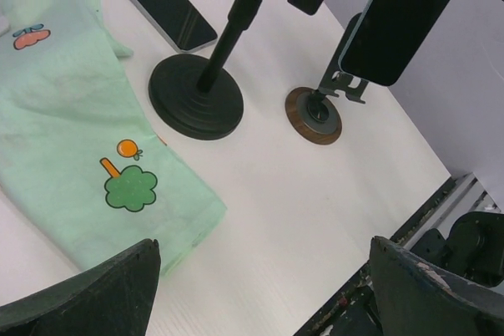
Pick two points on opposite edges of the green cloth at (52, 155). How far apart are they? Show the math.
Actual size ~ 13.4 cm
Edge pixels: (2, 187), (138, 103)
Size in pixels = sqrt((138 - 2)**2 + (187 - 103)**2) = 160 px
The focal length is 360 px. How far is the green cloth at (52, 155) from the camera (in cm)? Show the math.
Distance from the camera = focal length * actual size / size in pixels = 360 * 13.4 / 160 = 30.1 cm
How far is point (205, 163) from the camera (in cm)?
39.8
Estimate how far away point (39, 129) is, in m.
0.31
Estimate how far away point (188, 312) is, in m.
0.33
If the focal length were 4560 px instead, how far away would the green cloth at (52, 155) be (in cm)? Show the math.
Distance from the camera = focal length * actual size / size in pixels = 4560 * 13.4 / 160 = 381.9 cm
